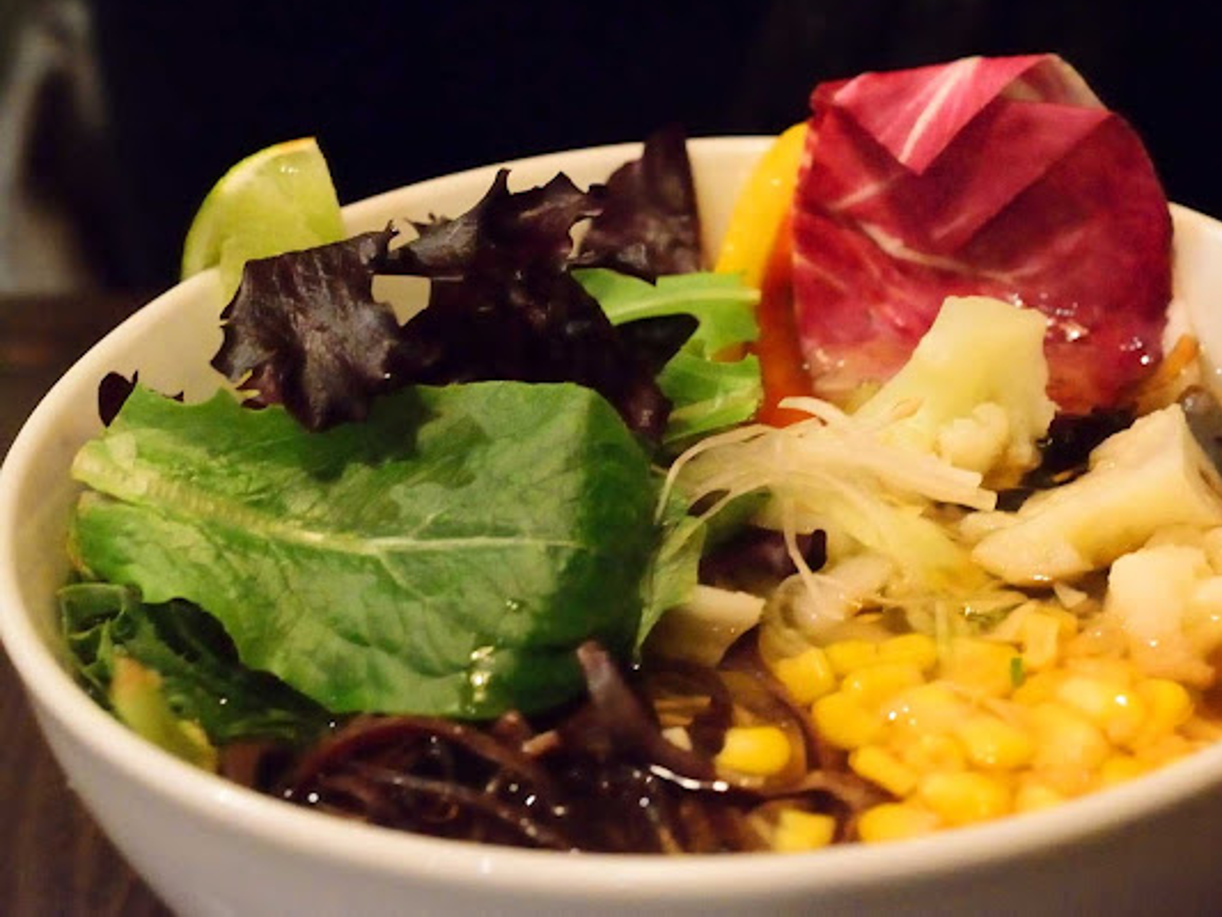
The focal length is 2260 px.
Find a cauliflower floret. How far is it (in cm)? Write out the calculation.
Location: (1110, 505)
Endpoints: (989, 569), (1207, 457)
Size in the image = sqrt((1207 - 989)^2 + (569 - 457)^2) = 245 px
Actual size: about 3.7 cm
Depth = focal length * actual size / size in the image = 2260 * 3.7 / 245 = 34.1 cm
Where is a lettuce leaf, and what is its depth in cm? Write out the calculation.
Location: (388, 537)
Endpoints: (76, 514), (682, 569)
Size in the image = sqrt((682 - 76)^2 + (569 - 514)^2) = 608 px
Actual size: about 8.4 cm
Depth = focal length * actual size / size in the image = 2260 * 8.4 / 608 = 31.2 cm
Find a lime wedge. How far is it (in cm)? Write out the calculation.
Location: (264, 212)
Endpoints: (179, 276), (329, 170)
Size in the image = sqrt((329 - 179)^2 + (276 - 170)^2) = 184 px
Actual size: about 2.9 cm
Depth = focal length * actual size / size in the image = 2260 * 2.9 / 184 = 35.6 cm
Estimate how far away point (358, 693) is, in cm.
30.4
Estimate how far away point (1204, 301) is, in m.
0.39
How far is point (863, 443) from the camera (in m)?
0.35
